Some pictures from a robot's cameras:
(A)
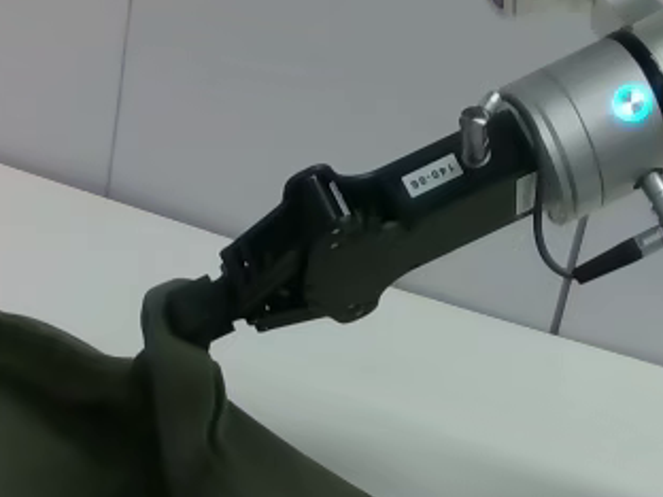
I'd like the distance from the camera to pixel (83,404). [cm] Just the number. 60.1
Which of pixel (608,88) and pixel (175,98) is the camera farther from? pixel (175,98)
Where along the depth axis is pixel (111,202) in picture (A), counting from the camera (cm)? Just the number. 102.4
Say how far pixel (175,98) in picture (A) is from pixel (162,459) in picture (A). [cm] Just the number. 49.6
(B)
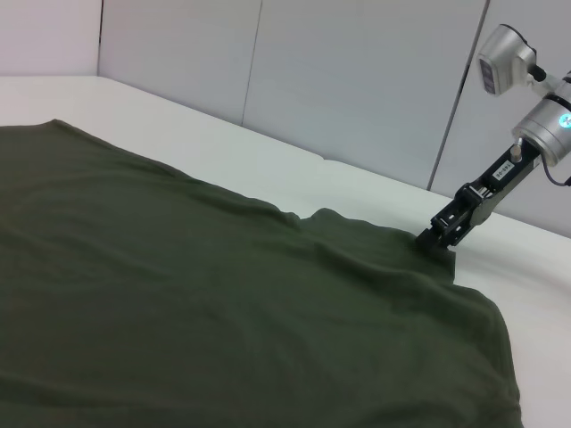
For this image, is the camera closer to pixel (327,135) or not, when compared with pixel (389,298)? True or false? false
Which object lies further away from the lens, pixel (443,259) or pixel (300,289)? pixel (443,259)
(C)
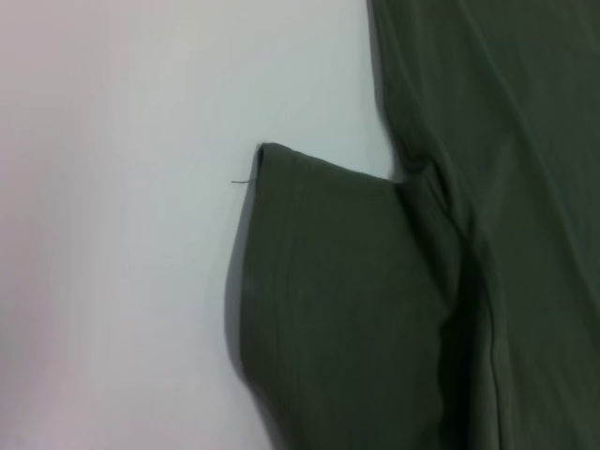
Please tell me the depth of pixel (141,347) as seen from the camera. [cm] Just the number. 18.1
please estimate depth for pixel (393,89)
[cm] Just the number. 28.7
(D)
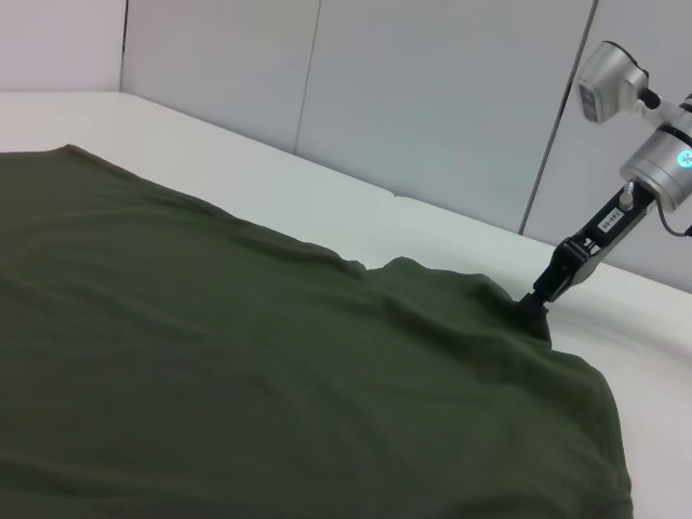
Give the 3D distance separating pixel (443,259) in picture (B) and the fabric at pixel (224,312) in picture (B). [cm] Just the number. 28.4
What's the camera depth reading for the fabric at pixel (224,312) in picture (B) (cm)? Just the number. 43.4
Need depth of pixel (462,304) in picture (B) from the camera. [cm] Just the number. 47.5
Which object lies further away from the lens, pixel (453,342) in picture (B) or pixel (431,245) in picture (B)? pixel (431,245) in picture (B)
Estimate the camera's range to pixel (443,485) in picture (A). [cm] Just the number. 60.8
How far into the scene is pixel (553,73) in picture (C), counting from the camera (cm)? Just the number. 38.0
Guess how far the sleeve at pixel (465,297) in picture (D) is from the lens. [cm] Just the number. 62.3
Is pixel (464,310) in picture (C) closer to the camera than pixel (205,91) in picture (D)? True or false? true
